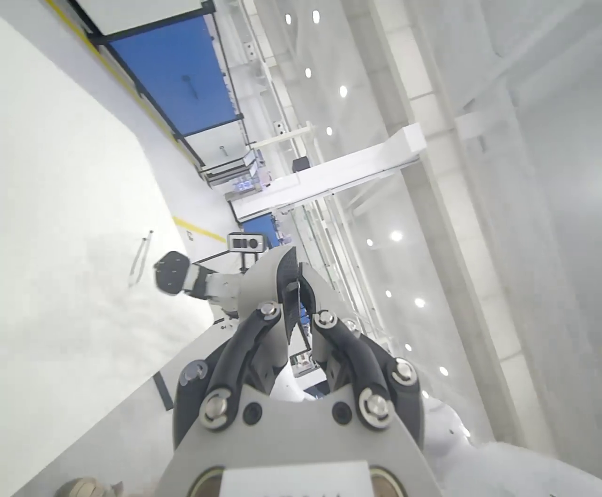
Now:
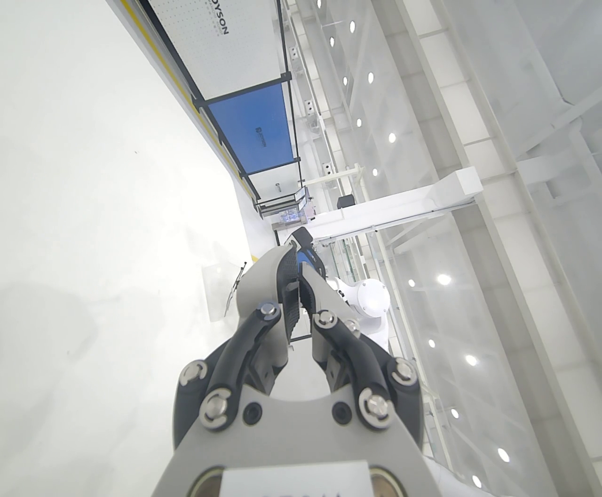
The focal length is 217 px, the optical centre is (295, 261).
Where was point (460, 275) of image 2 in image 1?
[409, 231]
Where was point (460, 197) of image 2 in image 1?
[407, 155]
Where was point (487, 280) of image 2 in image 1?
[431, 232]
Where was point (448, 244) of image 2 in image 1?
[397, 202]
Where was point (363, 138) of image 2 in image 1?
[314, 91]
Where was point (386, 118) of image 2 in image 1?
[336, 69]
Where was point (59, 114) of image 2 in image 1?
out of view
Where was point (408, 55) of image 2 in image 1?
out of view
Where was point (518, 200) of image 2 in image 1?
[457, 154]
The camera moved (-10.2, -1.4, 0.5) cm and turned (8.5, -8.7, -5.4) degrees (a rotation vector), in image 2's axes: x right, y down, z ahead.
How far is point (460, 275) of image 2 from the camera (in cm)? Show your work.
In image 1: (409, 231)
Lens distortion: small
Corrected for the turn = (409, 231) rotated by (-8.5, 8.7, 5.4) degrees = (455, 276)
Parallax in x = 455 - 460 = -5 px, too small to triangulate
Depth by eye ≈ 293.9 cm
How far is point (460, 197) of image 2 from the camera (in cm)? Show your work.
In image 1: (407, 155)
Lens distortion: small
Corrected for the turn = (407, 155) rotated by (-8.5, 8.7, 5.4) degrees = (453, 197)
Parallax in x = 453 - 460 = -7 px, too small to triangulate
Depth by eye ≈ 229.4 cm
